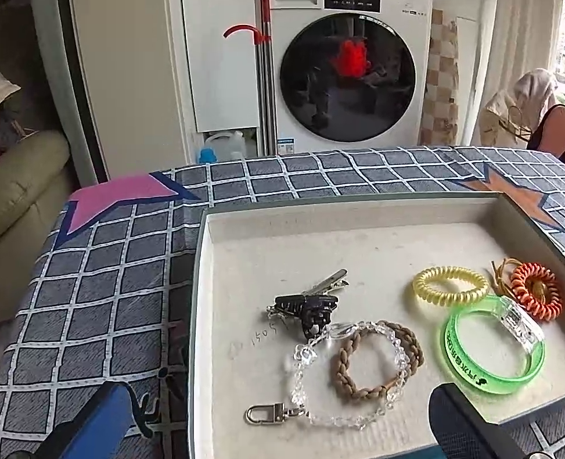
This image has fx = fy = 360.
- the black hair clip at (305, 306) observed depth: 22.2 cm
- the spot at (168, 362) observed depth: 20.9 cm
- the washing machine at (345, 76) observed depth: 118.5 cm
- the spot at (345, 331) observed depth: 21.6 cm
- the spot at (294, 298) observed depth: 22.6 cm
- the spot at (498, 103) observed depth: 93.3 cm
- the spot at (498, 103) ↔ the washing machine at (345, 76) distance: 52.9 cm
